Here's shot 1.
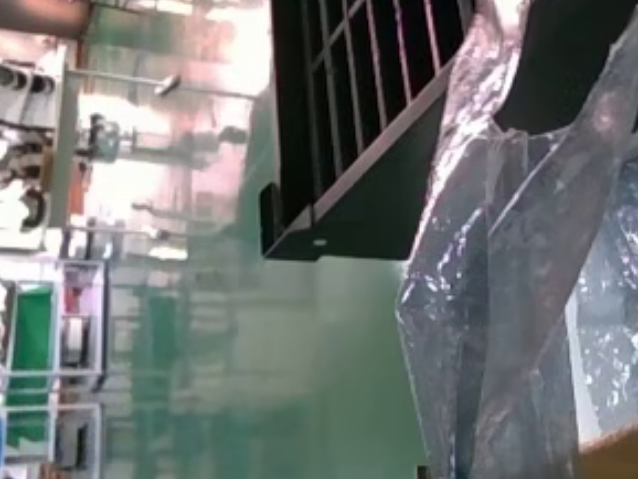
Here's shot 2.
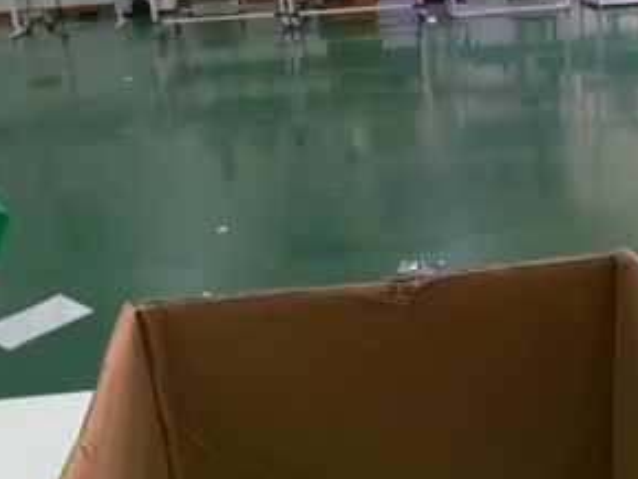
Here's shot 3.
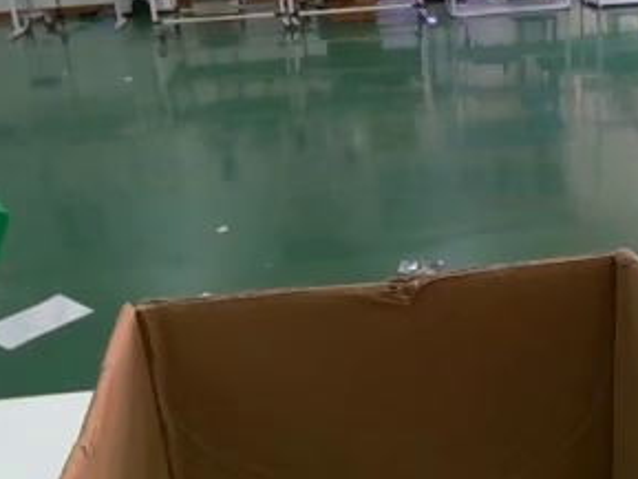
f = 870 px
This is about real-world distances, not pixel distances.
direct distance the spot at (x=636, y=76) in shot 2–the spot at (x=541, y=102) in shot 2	74 cm
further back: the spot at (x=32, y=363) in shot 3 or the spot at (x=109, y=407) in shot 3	The spot at (x=32, y=363) in shot 3
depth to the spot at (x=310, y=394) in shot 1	328 cm
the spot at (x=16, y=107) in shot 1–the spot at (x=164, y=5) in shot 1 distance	174 cm
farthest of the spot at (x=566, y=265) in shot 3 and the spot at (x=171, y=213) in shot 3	The spot at (x=171, y=213) in shot 3
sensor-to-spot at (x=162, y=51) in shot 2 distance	605 cm
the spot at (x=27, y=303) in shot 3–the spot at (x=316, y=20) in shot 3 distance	448 cm
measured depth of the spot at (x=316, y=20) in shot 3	671 cm
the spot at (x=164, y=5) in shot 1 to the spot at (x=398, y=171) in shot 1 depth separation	557 cm
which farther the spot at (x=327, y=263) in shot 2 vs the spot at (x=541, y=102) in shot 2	The spot at (x=541, y=102) in shot 2
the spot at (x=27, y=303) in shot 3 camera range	274 cm
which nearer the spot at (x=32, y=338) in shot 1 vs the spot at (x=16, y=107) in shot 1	The spot at (x=16, y=107) in shot 1
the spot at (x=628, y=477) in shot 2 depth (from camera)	44 cm
